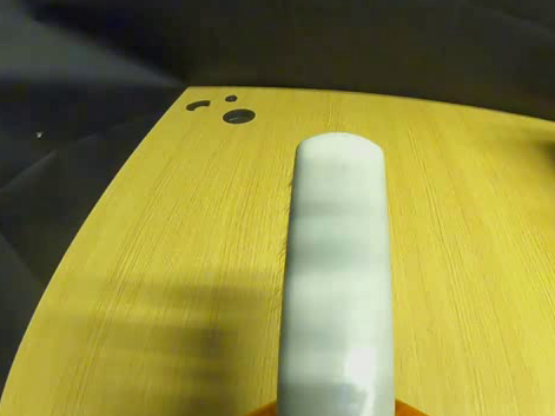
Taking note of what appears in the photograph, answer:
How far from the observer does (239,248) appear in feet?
1.207

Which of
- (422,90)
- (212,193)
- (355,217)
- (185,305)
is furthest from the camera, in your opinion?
(422,90)

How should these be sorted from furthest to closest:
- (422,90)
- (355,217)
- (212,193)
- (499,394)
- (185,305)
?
1. (422,90)
2. (212,193)
3. (185,305)
4. (499,394)
5. (355,217)

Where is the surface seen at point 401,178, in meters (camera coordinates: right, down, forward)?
(0.155, -0.044, 0.456)

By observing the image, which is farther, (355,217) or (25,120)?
(25,120)

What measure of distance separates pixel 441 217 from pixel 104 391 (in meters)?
0.394

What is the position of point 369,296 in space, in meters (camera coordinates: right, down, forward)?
(0.027, 0.030, 0.107)

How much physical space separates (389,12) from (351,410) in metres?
0.599

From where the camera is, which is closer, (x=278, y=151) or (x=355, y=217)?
(x=355, y=217)

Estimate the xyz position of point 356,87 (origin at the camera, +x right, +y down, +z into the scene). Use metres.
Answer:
(0.135, -0.246, 0.633)

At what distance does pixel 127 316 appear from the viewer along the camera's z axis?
0.306 metres

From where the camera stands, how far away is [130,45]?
57.7cm

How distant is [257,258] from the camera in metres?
0.357

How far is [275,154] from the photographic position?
50.0 centimetres

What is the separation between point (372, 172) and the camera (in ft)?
0.435

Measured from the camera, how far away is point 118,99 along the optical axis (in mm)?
621

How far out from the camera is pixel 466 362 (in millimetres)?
257

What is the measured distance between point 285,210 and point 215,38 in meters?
0.394

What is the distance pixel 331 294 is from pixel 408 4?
56.2cm

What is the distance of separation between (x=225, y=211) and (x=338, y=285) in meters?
0.313

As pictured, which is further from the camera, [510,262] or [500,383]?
[510,262]

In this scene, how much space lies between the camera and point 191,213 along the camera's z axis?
41.2cm

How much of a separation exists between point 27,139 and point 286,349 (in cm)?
59.1
